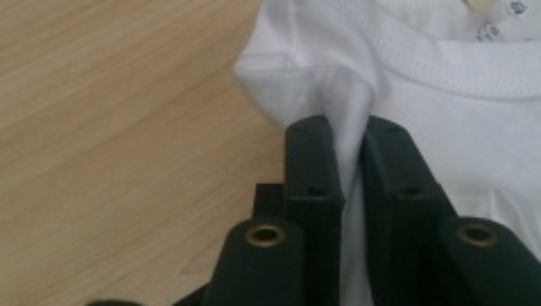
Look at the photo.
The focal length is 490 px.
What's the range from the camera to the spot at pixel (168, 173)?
Depth: 190 mm.

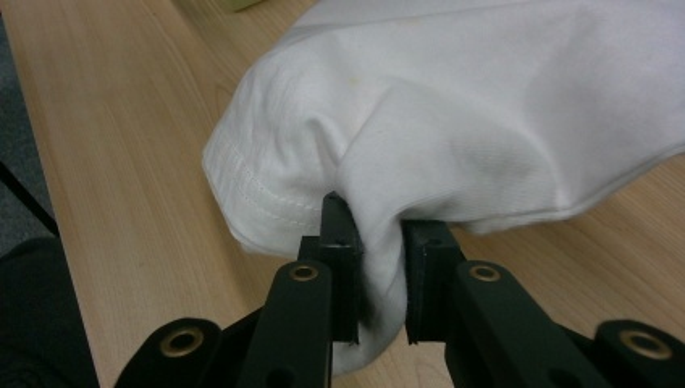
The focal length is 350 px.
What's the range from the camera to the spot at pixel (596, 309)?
Depth: 174 mm.

